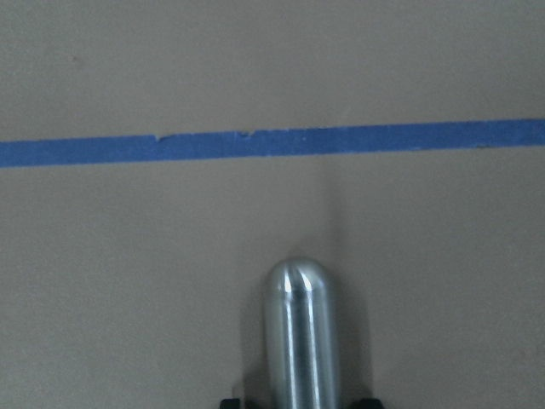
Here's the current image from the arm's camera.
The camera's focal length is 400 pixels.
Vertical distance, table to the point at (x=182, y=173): 0.000 m
